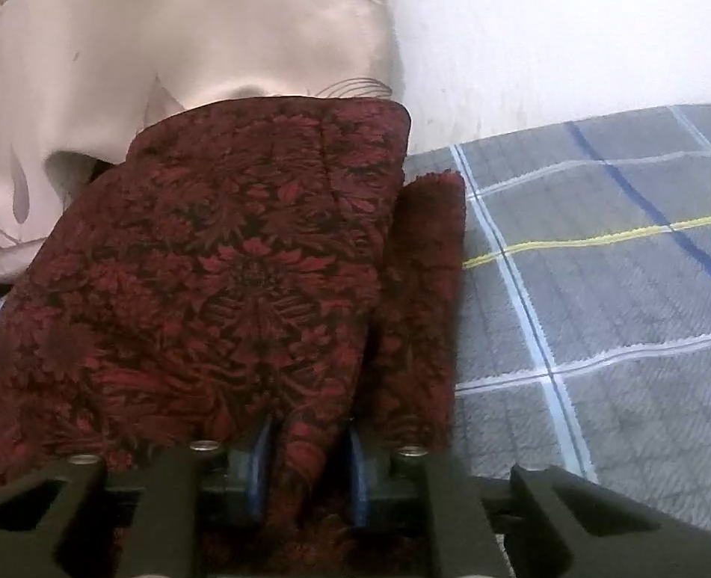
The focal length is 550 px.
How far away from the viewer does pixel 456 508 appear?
0.07m

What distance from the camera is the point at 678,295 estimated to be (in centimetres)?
22.5

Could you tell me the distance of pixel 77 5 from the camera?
0.37m

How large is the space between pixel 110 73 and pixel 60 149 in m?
0.08

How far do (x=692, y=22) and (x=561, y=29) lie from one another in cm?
13.5

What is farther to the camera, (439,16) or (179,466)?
(439,16)

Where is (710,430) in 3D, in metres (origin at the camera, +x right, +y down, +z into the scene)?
(0.121, 0.047, 0.156)

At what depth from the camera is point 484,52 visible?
447 millimetres

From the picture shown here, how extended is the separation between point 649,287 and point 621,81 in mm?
293

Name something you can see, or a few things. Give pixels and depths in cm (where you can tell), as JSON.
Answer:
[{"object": "dark red floral-patterned garment", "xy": [217, 275]}, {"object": "checked woven bedsheet", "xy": [697, 336], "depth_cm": 19.9}]

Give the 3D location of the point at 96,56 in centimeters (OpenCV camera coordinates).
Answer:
(-21.6, -19.9, 40.4)

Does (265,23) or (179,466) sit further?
(265,23)

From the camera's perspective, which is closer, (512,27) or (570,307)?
(570,307)

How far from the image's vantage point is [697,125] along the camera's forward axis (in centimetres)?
39.9

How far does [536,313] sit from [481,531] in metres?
0.19

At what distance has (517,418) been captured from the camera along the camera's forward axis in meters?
0.19

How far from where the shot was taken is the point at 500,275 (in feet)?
0.94

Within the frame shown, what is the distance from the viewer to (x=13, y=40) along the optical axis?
0.46 m
